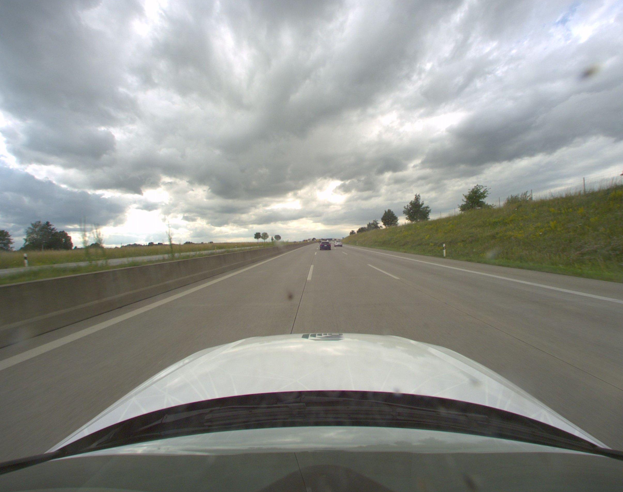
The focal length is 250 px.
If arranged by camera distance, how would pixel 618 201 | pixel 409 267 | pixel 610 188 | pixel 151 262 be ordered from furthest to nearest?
1. pixel 610 188
2. pixel 618 201
3. pixel 409 267
4. pixel 151 262

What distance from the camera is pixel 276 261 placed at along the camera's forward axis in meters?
19.2

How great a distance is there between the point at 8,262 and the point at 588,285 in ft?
125

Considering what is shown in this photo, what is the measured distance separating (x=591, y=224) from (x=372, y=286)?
1762 cm

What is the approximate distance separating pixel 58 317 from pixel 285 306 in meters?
4.20

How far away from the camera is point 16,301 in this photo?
427cm

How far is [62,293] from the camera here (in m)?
4.96

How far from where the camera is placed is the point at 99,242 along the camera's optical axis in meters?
7.94

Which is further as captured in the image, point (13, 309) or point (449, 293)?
point (449, 293)

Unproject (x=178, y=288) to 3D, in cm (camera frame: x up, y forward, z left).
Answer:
(-138, 849, 438)

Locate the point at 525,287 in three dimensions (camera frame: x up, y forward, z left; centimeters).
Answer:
(-122, 741, -646)

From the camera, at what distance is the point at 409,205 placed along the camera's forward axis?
68375 mm

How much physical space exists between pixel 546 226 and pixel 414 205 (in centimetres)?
5017

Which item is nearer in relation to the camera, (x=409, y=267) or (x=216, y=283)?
(x=216, y=283)

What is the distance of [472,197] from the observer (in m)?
41.9

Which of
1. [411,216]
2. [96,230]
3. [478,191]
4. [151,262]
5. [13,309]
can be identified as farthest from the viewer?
[411,216]

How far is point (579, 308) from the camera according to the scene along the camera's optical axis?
16.7 feet

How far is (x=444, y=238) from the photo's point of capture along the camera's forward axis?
99.2ft

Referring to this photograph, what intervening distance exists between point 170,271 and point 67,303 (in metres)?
3.42

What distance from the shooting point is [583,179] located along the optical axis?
66.9 ft

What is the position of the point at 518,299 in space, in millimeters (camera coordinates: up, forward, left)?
(-1280, 5956, -5017)

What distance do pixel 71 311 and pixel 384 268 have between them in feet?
37.3

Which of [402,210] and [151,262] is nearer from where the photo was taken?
[151,262]
